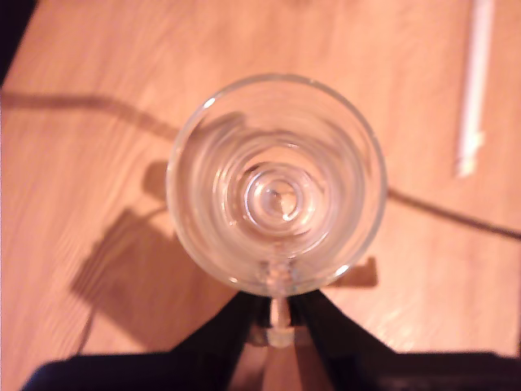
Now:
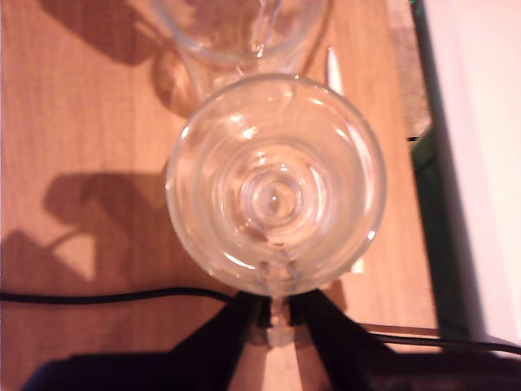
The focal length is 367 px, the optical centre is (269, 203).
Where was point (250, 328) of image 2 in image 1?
on the gripper
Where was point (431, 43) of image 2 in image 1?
out of view
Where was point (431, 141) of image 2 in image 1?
out of view
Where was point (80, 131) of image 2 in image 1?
[255, 35]
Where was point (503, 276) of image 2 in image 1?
out of view
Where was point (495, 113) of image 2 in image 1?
out of view
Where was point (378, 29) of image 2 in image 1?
out of view
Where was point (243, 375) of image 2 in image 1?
on the gripper
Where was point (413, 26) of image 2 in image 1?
out of view
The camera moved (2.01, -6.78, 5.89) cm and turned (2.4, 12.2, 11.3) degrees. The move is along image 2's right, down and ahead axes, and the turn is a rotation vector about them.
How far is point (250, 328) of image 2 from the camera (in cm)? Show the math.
Same point in image 1: it moves with the camera, so can't triangulate
Depth ≈ 9.1 cm
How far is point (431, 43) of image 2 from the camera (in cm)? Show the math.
Same point in image 1: out of view, so can't triangulate
Depth ≈ 26.2 cm
